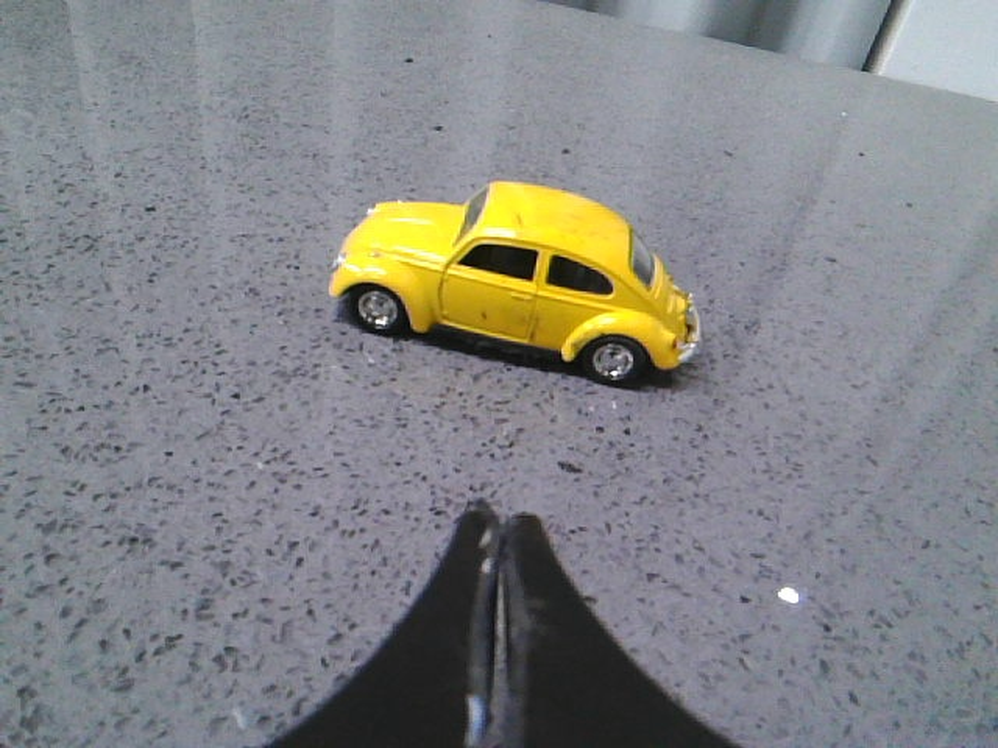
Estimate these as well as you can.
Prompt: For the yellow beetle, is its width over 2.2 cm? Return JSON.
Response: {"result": true}

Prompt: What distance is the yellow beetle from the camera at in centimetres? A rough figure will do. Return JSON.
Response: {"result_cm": 20}

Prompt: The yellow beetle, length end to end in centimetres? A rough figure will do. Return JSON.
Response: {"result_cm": 10}

